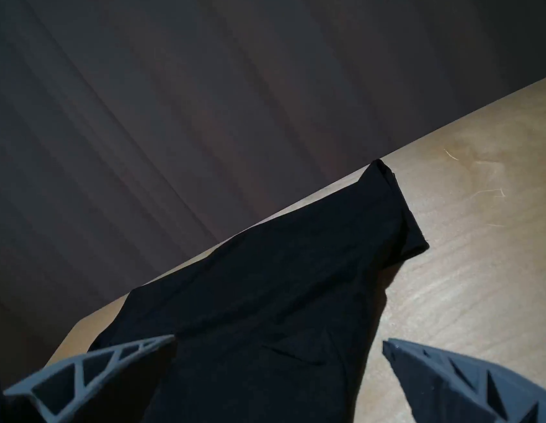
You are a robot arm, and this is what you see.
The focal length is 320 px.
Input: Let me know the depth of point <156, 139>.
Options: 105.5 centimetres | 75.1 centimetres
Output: 105.5 centimetres
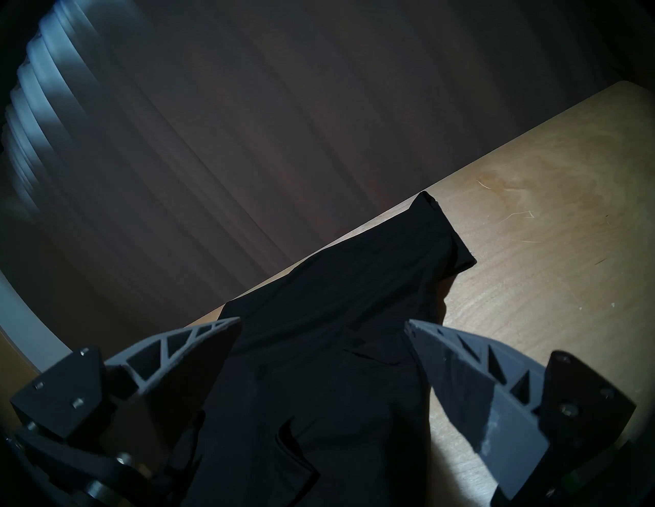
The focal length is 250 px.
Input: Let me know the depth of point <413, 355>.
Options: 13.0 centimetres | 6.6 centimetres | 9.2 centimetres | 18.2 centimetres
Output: 18.2 centimetres
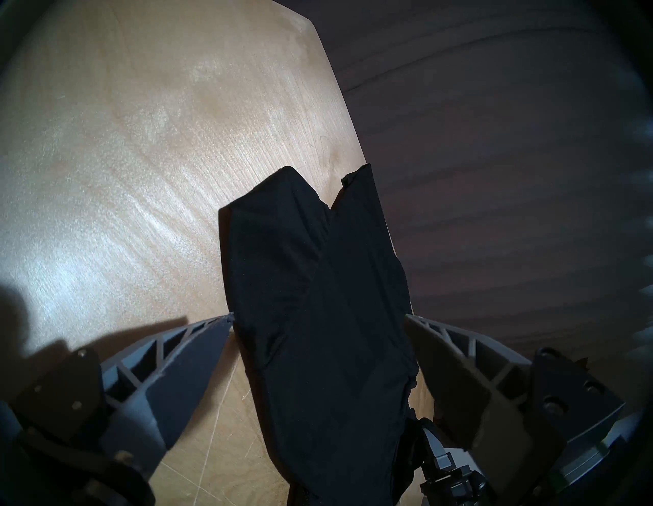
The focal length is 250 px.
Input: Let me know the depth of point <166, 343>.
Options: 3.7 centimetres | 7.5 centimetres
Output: 7.5 centimetres
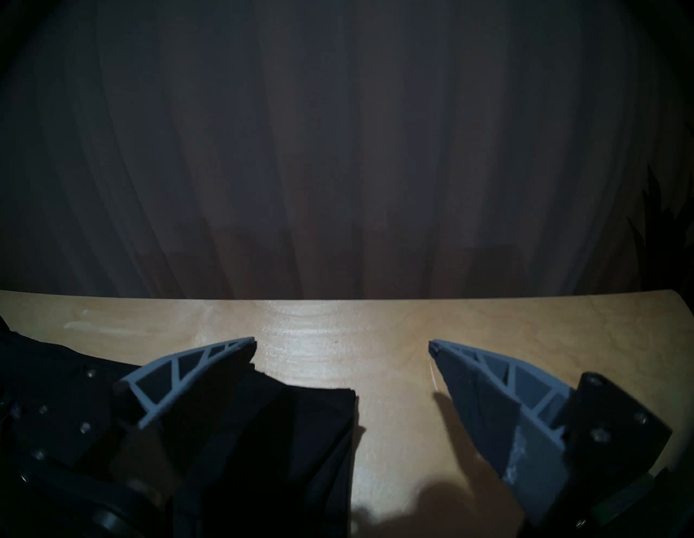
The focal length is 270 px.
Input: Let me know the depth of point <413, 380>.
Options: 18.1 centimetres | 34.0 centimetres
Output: 18.1 centimetres
